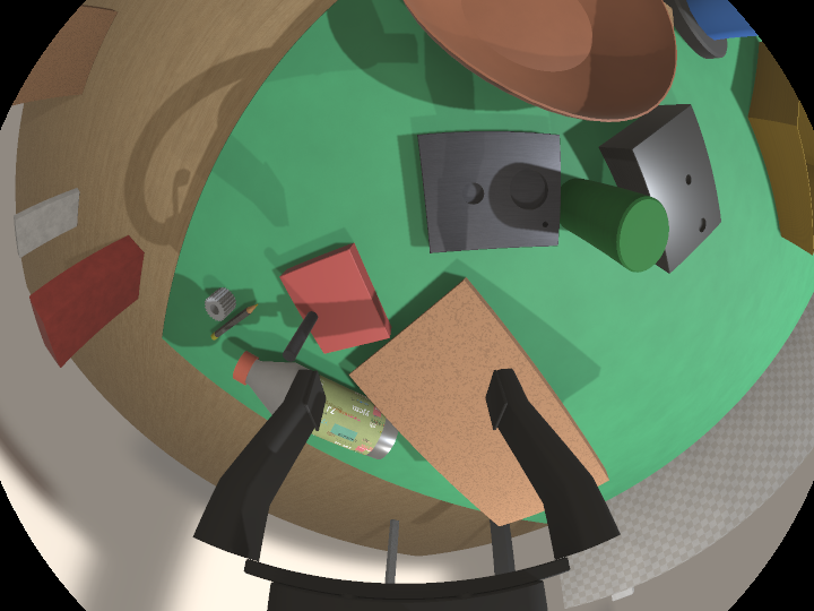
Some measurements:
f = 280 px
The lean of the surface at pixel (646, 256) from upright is 90 degrees.
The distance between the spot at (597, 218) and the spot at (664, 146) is 0.088 m.
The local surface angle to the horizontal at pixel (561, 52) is 0 degrees.
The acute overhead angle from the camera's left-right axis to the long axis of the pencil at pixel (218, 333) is 29 degrees.
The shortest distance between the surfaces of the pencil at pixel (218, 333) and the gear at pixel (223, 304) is 0.006 m.
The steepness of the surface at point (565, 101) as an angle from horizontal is 47 degrees.
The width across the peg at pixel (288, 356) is 0.009 m.
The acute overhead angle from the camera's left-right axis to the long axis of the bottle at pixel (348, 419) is 31 degrees.
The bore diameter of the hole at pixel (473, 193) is 0.014 m.
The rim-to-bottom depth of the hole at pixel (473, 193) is 0.005 m.
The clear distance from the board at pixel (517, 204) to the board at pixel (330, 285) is 0.049 m.
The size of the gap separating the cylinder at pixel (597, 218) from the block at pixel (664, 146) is 0.020 m.
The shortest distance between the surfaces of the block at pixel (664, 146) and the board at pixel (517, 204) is 0.041 m.
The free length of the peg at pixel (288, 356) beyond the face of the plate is 0.048 m.
